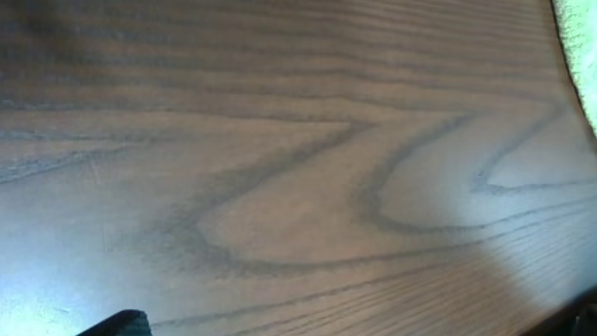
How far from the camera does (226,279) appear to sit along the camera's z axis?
204mm

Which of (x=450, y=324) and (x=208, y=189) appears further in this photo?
(x=450, y=324)

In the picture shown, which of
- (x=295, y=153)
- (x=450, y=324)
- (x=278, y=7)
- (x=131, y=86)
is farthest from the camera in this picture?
(x=450, y=324)

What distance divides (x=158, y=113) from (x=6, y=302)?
0.263 ft

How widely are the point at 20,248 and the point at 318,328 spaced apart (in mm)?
141

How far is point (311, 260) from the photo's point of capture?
0.743 ft

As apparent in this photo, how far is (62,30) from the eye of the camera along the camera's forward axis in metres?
0.153

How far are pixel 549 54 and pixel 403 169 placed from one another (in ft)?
0.487

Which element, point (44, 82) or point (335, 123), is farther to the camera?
point (335, 123)

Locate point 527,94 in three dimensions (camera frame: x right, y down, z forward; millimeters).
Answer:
(155, -50, 292)

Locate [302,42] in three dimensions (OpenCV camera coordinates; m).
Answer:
(0.002, -0.054, 0.198)

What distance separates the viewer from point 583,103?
1.097 ft

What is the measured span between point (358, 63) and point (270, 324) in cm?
13.2

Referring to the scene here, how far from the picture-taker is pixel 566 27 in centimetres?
29.7

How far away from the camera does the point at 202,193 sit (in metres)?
0.190

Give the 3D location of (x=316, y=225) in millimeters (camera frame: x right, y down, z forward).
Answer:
(10, 28, 224)

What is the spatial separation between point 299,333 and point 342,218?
2.46 inches

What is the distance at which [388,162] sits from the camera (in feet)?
0.786

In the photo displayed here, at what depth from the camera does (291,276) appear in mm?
223

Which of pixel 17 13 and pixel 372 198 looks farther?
pixel 372 198

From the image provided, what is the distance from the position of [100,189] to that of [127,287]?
0.040 metres

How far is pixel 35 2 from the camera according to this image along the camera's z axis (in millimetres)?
148

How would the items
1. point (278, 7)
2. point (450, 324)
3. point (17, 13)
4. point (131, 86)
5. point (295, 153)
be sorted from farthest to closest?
point (450, 324), point (295, 153), point (278, 7), point (131, 86), point (17, 13)
